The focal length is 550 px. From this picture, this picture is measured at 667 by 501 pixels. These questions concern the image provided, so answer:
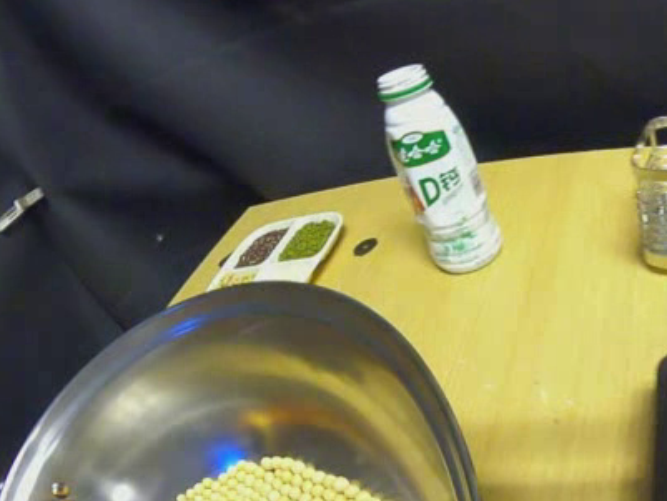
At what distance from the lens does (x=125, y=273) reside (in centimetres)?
94.5

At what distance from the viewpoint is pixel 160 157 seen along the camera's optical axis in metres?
0.831

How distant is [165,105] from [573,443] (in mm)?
756

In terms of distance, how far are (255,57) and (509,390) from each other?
621mm

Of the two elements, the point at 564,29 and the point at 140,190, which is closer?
the point at 564,29

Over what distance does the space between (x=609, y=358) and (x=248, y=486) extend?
0.249 m

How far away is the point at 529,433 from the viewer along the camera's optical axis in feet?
0.982

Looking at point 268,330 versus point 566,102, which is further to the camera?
point 566,102

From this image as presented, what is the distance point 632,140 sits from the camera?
0.628 m

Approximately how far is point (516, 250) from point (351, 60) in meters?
0.410

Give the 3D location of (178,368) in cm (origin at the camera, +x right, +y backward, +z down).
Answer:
(-8.1, -25.8, 6.0)

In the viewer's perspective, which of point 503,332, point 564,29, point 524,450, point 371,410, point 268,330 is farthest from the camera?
point 564,29

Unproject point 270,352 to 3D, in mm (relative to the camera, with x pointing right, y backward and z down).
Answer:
(-29, -229, 47)

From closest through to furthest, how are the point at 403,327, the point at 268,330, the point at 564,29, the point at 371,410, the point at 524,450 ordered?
the point at 371,410, the point at 268,330, the point at 524,450, the point at 403,327, the point at 564,29

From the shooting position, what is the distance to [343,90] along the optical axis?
0.736m

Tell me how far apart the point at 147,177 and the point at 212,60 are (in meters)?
0.236

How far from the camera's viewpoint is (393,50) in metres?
0.681

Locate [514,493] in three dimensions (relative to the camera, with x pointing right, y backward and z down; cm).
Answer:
(9.7, -26.9, 16.0)

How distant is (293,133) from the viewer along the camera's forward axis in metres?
0.791

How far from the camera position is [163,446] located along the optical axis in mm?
263

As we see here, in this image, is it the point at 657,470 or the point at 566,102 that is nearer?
the point at 657,470

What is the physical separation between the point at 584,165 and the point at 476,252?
8.24 inches

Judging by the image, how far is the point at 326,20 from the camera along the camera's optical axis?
675 millimetres
